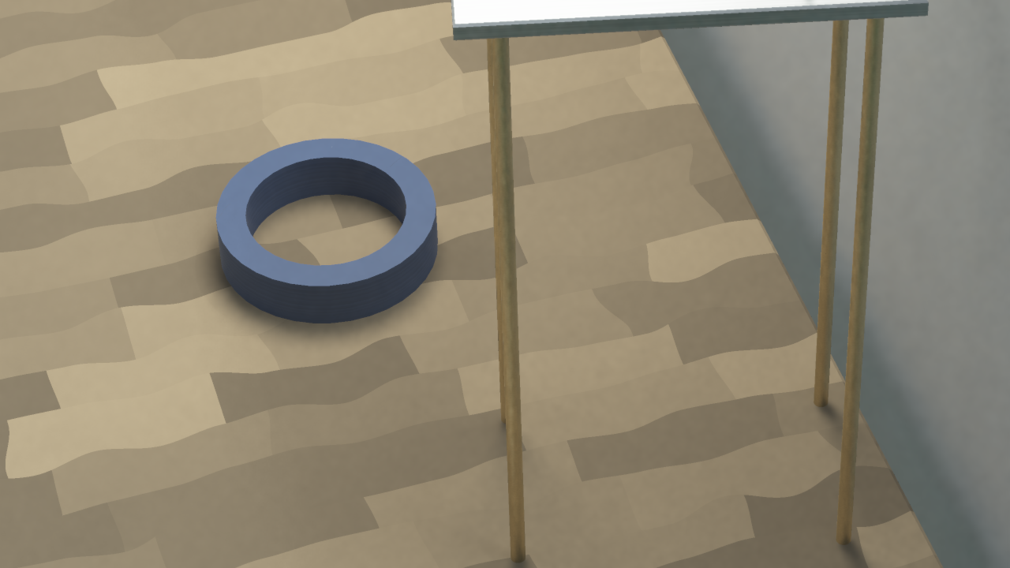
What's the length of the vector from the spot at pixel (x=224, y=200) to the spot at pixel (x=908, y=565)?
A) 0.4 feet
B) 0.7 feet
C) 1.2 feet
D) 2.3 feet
C
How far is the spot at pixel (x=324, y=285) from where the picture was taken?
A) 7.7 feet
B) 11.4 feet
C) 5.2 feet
C
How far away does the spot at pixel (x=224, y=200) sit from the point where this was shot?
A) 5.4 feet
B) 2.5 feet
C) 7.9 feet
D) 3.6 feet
A
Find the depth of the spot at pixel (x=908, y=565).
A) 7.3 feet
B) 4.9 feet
B
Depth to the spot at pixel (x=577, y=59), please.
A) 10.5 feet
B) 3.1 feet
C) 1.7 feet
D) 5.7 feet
D
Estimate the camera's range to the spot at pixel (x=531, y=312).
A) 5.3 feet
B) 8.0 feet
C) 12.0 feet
A
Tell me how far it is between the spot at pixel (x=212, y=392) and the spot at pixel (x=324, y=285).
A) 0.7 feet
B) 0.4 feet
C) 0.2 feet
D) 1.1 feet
C
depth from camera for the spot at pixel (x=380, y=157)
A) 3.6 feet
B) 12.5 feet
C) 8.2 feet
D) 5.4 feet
D
